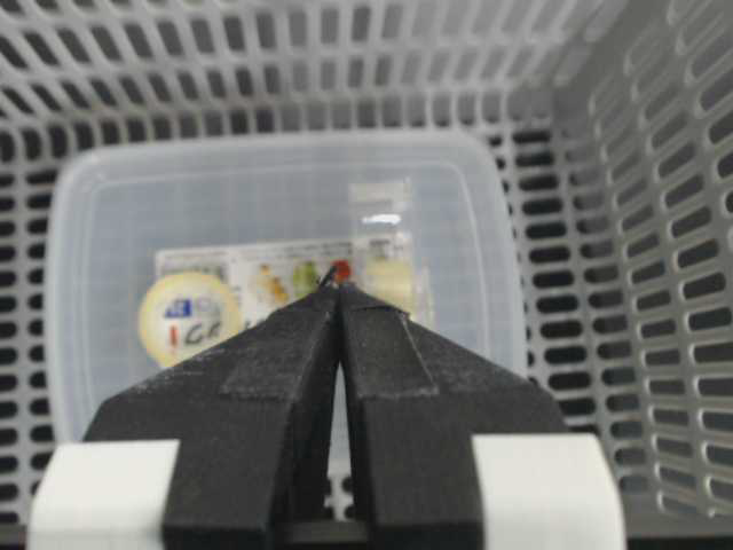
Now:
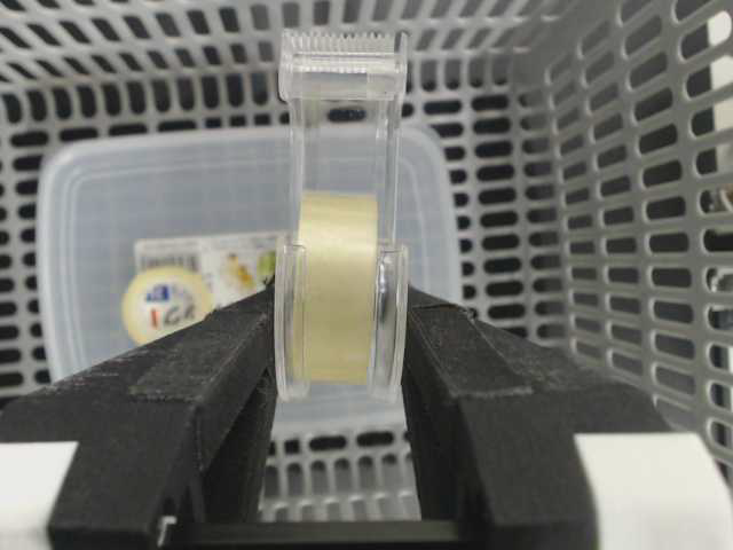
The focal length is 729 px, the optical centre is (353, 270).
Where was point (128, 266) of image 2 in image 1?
[147, 279]
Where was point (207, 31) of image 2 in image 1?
[242, 47]
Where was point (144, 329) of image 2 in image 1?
[164, 348]
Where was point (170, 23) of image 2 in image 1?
[204, 34]
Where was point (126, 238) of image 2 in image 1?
[145, 249]
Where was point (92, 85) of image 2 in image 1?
[116, 120]
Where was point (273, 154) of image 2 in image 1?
[309, 160]
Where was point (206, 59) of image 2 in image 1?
[237, 84]
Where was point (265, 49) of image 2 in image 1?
[299, 75]
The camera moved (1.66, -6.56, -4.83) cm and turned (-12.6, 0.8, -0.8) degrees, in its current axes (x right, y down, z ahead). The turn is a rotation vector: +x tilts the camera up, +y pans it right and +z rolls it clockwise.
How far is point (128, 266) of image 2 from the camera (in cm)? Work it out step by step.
Same point in image 1: (147, 279)
Lens distortion: small
Corrected for the turn = (147, 279) rotated by (12.6, -0.8, 0.8) degrees = (132, 113)
Disparity in y = 113 - 266 = -153 px
Pixels from centre = 113 - 270 = -157 px
Depth = (focal length × move down - pixels from centre × move ahead) / disparity = (729 × (-6.56) - (-157) × (-4.83)) / (-153) = (-4782.24 - 758.31) / (-153) = -5540.55 / (-153) = 36.2 cm
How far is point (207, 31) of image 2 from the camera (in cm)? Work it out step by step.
Same point in image 1: (242, 47)
Lens distortion: small
Corrected for the turn = (242, 47) rotated by (12.6, -0.8, 0.8) degrees = (224, -147)
Disparity in y = -147 - 31 = -178 px
Pixels from centre = -147 - 270 = -417 px
Depth = (focal length × move down - pixels from centre × move ahead) / disparity = (729 × (-6.56) - (-417) × (-4.83)) / (-178) = (-4782.24 - 2014.11) / (-178) = -6796.35 / (-178) = 38.2 cm
